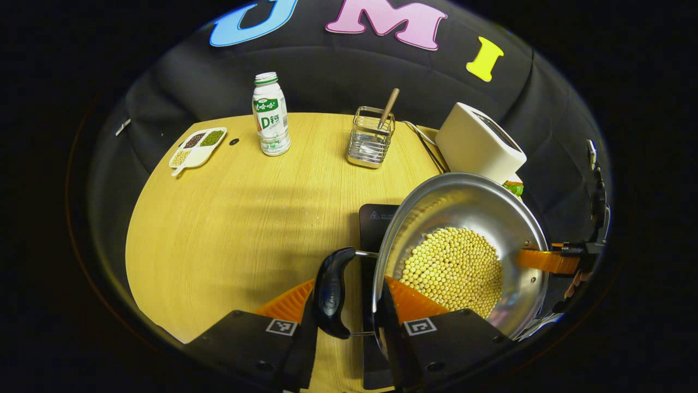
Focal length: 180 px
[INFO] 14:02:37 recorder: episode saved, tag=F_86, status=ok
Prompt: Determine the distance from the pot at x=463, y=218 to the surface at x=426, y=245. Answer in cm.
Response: Roughly 7.8 centimeters.

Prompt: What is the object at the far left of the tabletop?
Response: A small white divided dish

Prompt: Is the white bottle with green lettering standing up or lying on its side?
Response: The bottle is standing upright.

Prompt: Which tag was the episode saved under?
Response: The episode was saved under the tag F_86.

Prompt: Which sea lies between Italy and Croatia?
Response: The Adriatic Sea

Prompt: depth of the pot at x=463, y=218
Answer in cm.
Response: Roughly 20.8 centimeters.

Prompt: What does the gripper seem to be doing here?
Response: Handling a metal pot by its handle

